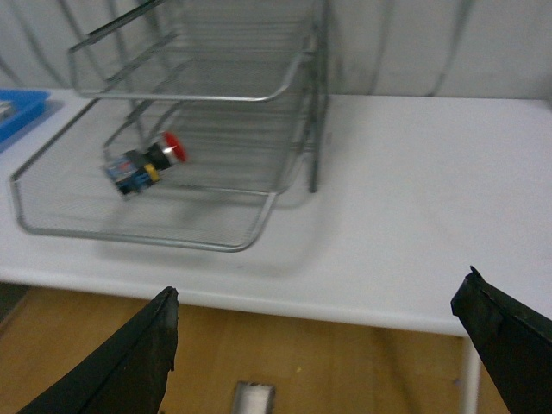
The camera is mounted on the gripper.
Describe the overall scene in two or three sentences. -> A metal wire rack with two visible tiers stands on a white tabletop, with a small dark item with a red end lying in its lower part. Part of a blue object shows at the left edge, and a brown floor is visible below the table. Two dark gripper fingers reach in from the bottom corners.
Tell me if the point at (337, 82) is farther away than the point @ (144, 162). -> Yes.
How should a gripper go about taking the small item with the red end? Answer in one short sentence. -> Reach in through the open front of the lower tier and grip it gently around its body, keeping clear of the wires.
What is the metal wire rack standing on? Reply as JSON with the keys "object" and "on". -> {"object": "metal wire rack", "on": "white tabletop"}
